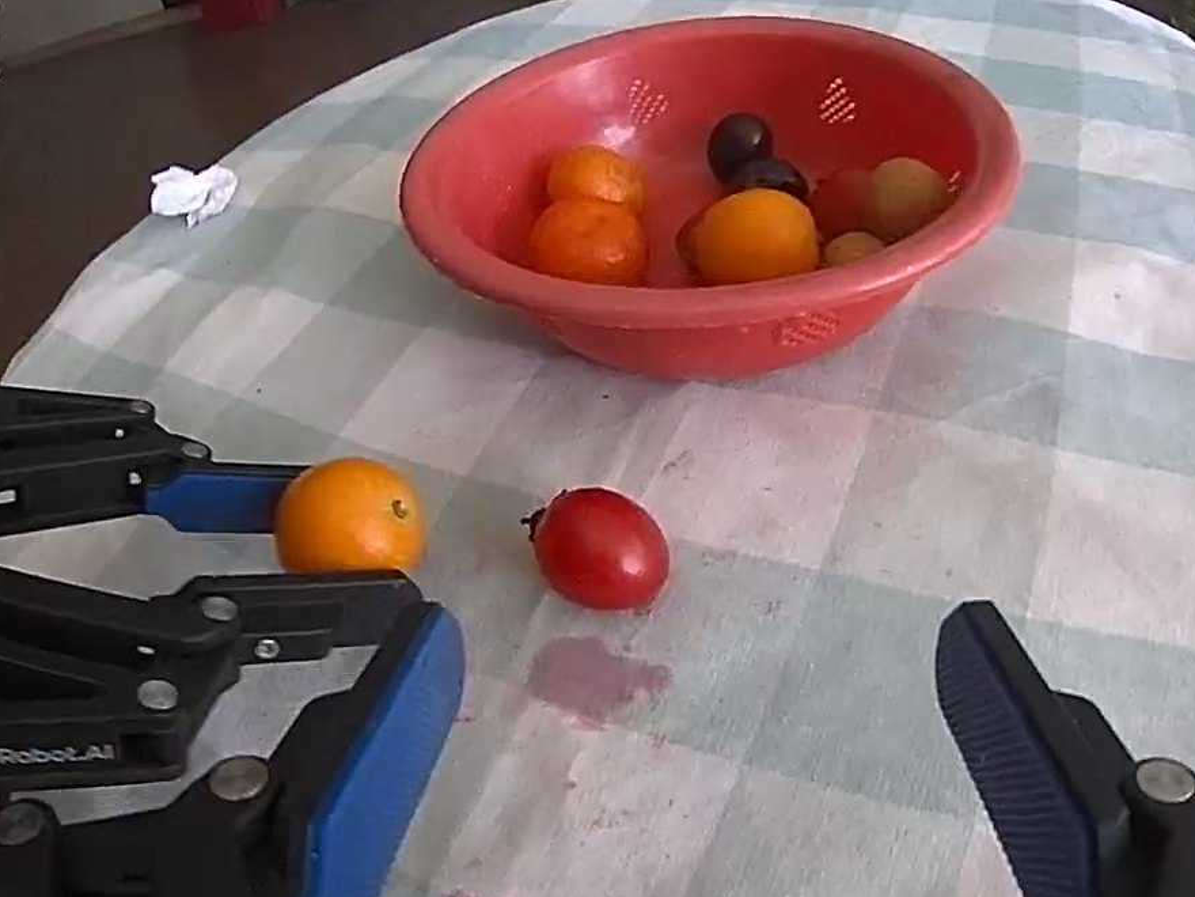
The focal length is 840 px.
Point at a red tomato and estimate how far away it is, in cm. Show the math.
Location: (596, 544)
Opposite edges: (582, 488), (618, 609)
Apparent size = sqrt((618 - 582)^2 + (609 - 488)^2) = 126 px
True size: about 3.0 cm
Depth = focal length * true size / apparent size = 840 * 3.0 / 126 = 20.0 cm
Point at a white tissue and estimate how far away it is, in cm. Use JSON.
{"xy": [182, 193], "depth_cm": 36.2}
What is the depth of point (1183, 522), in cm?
19.7
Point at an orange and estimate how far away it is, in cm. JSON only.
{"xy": [348, 513], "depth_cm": 17.7}
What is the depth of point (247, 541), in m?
0.225
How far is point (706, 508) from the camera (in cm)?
22.3
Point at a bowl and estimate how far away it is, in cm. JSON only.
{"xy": [845, 95], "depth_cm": 30.9}
